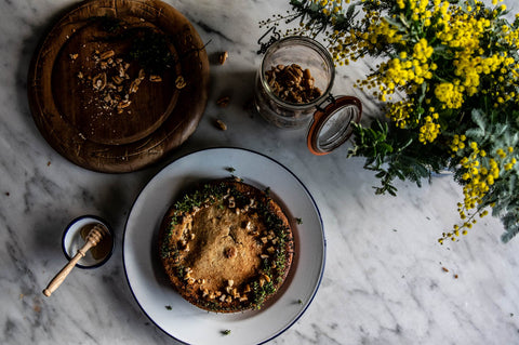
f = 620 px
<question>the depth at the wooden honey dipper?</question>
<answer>The wooden honey dipper sits about 80.9 centimetres away.</answer>
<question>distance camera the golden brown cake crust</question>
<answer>Close to 80.8 centimetres.</answer>
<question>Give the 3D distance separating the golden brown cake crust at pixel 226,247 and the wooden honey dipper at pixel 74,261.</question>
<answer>I'd say 20.0 centimetres.</answer>
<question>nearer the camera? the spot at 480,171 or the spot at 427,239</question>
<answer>The spot at 480,171, it seems.</answer>
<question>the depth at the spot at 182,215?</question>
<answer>Around 81.2 centimetres.</answer>
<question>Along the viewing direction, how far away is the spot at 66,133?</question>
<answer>Somewhere near 82.0 centimetres.</answer>
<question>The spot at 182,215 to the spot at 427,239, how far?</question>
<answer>About 34.5 centimetres, straight-line.</answer>
